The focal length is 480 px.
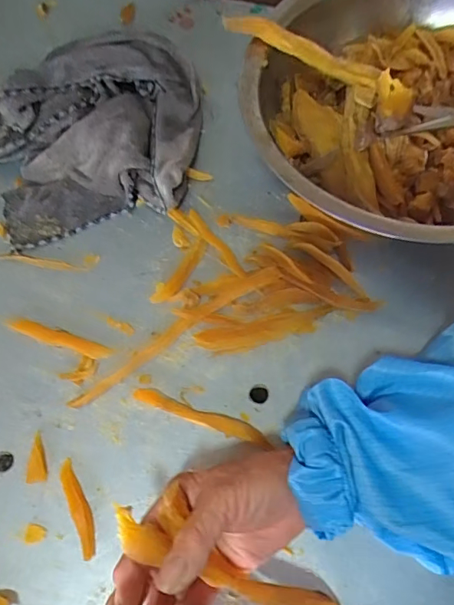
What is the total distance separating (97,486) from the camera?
0.341 m

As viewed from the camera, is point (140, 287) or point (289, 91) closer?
point (140, 287)

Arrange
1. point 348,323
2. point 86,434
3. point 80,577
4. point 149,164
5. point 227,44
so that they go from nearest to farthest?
point 80,577
point 86,434
point 348,323
point 149,164
point 227,44

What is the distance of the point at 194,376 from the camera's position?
37.7 cm

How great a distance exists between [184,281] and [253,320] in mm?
69

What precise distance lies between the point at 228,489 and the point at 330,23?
1.520ft

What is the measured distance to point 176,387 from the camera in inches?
14.74

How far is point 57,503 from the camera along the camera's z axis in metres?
0.336

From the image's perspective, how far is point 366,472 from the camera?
27.6 cm

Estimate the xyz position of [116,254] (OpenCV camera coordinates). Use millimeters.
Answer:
(-99, -42, 426)

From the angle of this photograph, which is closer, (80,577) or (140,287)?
(80,577)

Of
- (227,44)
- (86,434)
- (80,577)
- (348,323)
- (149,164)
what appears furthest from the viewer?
(227,44)

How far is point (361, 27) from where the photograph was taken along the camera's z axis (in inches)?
20.76

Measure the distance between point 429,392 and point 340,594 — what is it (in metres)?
0.150

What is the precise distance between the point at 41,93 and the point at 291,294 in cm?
30.2

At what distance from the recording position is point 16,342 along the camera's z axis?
0.389 metres

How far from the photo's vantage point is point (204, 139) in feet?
1.580

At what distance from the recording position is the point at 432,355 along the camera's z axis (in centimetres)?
35.4

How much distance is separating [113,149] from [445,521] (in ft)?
1.242

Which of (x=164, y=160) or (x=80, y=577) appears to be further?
(x=164, y=160)

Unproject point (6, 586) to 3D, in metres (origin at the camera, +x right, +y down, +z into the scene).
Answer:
(-0.154, 0.198, 0.311)

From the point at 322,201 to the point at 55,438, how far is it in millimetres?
269

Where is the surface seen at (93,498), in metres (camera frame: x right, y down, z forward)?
(-0.099, 0.145, 0.338)
